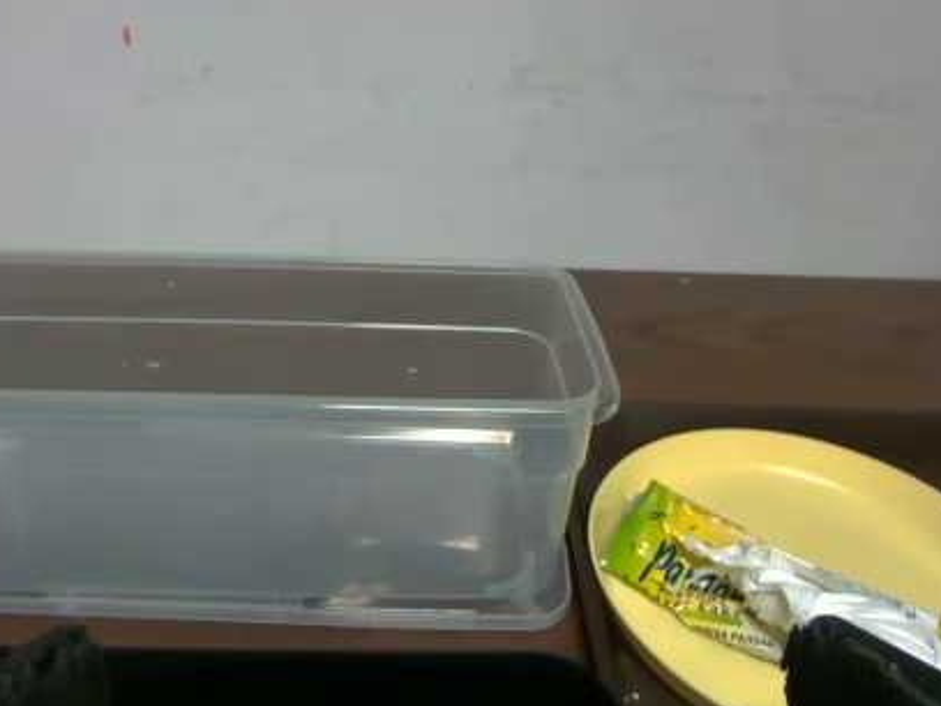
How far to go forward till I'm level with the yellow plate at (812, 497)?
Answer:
23.8 cm.
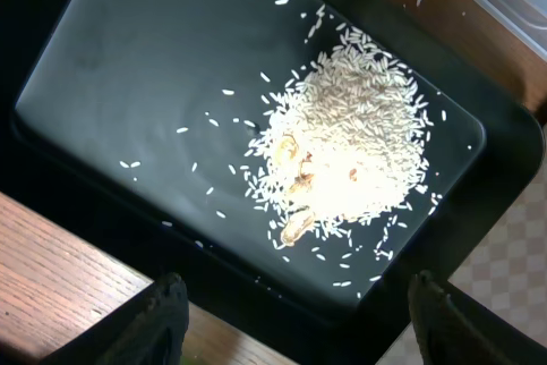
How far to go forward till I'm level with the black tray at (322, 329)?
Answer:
10.1 cm.
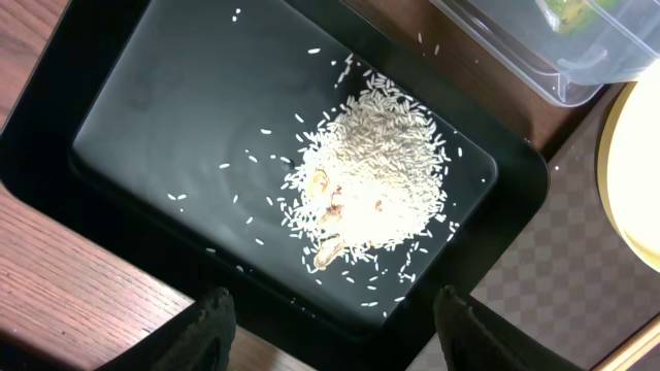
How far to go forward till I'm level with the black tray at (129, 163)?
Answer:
13.2 cm.
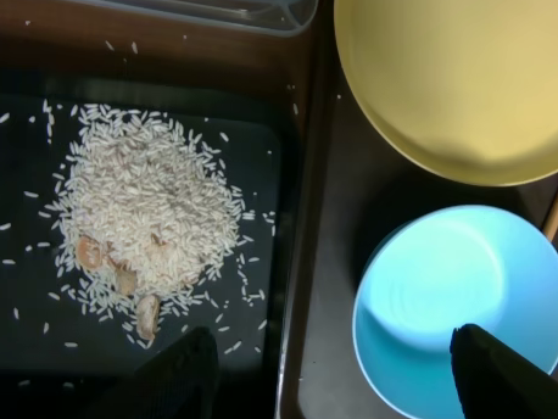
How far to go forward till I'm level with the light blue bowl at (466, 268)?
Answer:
13.6 cm.
